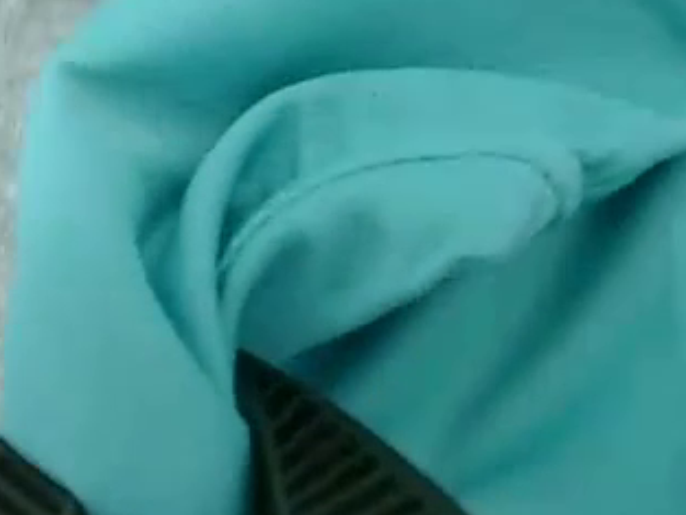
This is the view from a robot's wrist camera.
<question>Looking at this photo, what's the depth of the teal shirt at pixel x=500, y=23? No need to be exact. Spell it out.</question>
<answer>fifteen centimetres</answer>
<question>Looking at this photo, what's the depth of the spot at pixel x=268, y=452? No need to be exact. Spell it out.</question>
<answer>eleven centimetres</answer>
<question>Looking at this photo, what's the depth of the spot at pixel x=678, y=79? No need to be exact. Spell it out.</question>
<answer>sixteen centimetres</answer>
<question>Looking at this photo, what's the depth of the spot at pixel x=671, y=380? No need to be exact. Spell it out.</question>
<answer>seventeen centimetres</answer>
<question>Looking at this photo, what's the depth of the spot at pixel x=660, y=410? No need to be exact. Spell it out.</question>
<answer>seventeen centimetres</answer>
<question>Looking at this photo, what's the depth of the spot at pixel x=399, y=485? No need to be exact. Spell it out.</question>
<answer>eleven centimetres</answer>
